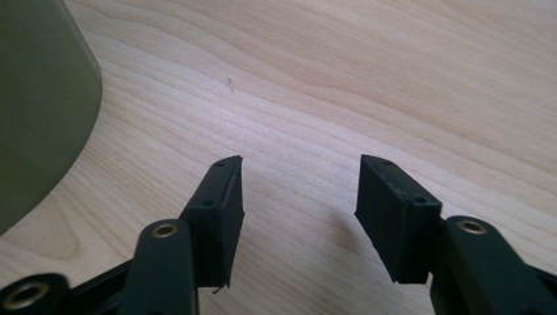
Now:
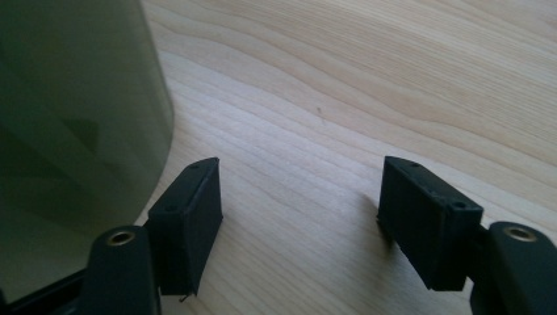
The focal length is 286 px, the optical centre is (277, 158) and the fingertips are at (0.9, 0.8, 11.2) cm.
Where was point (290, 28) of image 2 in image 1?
[213, 10]
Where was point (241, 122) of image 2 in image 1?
[161, 93]
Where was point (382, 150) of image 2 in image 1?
[280, 112]
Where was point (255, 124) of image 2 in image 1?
[173, 94]
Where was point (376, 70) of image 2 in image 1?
[285, 45]
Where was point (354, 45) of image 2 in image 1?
[268, 23]
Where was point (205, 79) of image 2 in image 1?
[132, 57]
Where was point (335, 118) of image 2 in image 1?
[242, 87]
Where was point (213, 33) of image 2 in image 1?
[143, 16]
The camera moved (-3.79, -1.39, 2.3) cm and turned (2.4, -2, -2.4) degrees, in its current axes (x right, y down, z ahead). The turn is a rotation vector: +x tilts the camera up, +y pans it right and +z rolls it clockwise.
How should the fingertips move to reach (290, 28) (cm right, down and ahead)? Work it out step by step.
In image 1: (213, 10)
Lens distortion: small
With the camera's turn undone = (213, 10) rotated by (-2.4, 2, 2.4) degrees = (230, 24)
Shift in x = 230 − 290 = -60 px
Pixels from centre = 230 − 277 = -47 px
Depth = (focal length × move right − pixels from centre × move ahead) ÷ shift = (286 × (-3.79) − (-47) × 2.3) ÷ (-60) = (-1083.94 − (-108.1)) ÷ (-60) = -975.84 ÷ (-60) = 16.3 cm
Right of the camera = (x − centre x) × depth ÷ focal length = (290 − 277) × 16.3 ÷ 286 = 0.7 cm
Down from the camera = (y − centre y) × depth ÷ focal length = (28 − 158) × 16.3 ÷ 286 = -7.4 cm
From the fingertips = (right, down, depth) − fingertips = (0.7, -7.4, 16.3) − (0.9, 0.8, 11.2) = (-0.2, -8.2, 5.1) cm
Between the fingers? no
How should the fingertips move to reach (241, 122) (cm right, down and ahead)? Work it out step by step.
In image 1: (161, 93)
Lens distortion: small
With the camera's turn undone = (161, 93) rotated by (-2.4, 2, 2.4) degrees = (176, 102)
Shift in x = 176 − 241 = -65 px
Pixels from centre = 176 − 277 = -101 px
Depth = (focal length × move right − pixels from centre × move ahead) ÷ shift = (286 × (-3.79) − (-101) × 2.3) ÷ (-65) = (-1083.94 − (-232.3)) ÷ (-65) = -851.64 ÷ (-65) = 13.1 cm
Right of the camera = (x − centre x) × depth ÷ focal length = (241 − 277) × 13.1 ÷ 286 = -1.6 cm
Down from the camera = (y − centre y) × depth ÷ focal length = (122 − 158) × 13.1 ÷ 286 = -1.6 cm
From the fingertips = (right, down, depth) − fingertips = (-1.6, -1.6, 13.1) − (0.9, 0.8, 11.2) = (-2.5, -2.4, 1.9) cm
Between the fingers? no
